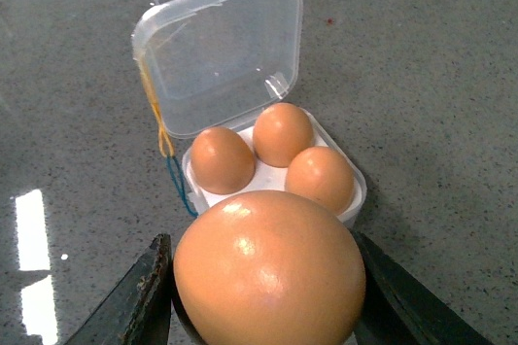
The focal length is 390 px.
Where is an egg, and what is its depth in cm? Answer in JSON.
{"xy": [267, 280], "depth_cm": 7.4}
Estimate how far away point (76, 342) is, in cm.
6.4
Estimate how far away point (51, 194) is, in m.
0.317
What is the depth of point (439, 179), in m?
0.272
